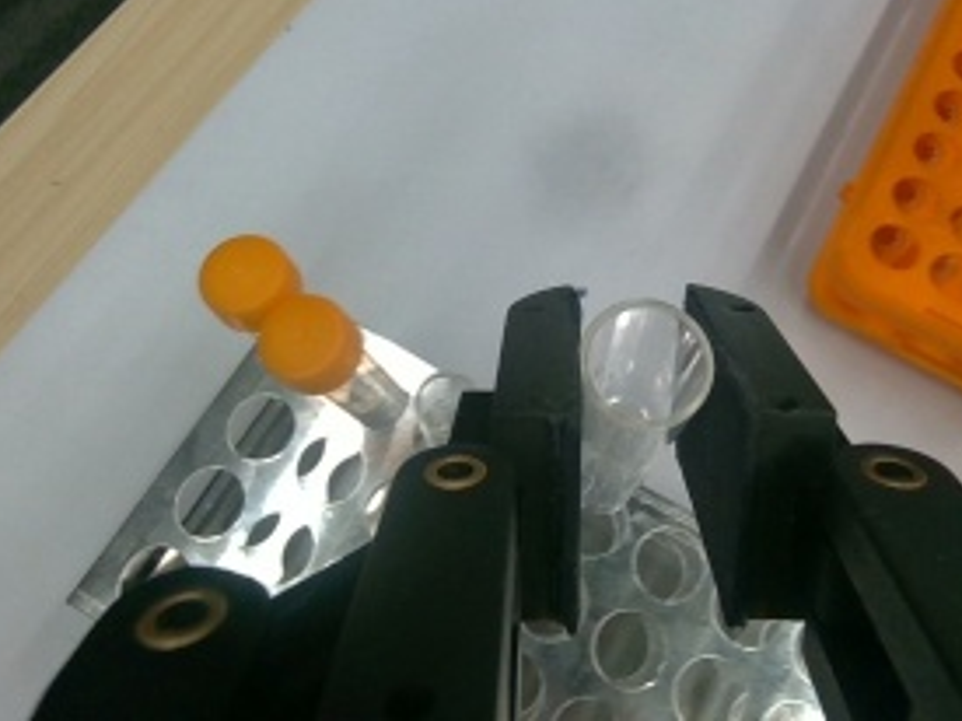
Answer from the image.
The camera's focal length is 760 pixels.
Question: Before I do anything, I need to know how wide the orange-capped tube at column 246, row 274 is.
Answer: Approximately 2.0 centimetres.

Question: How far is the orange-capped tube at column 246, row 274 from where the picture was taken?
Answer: Approximately 17.0 centimetres.

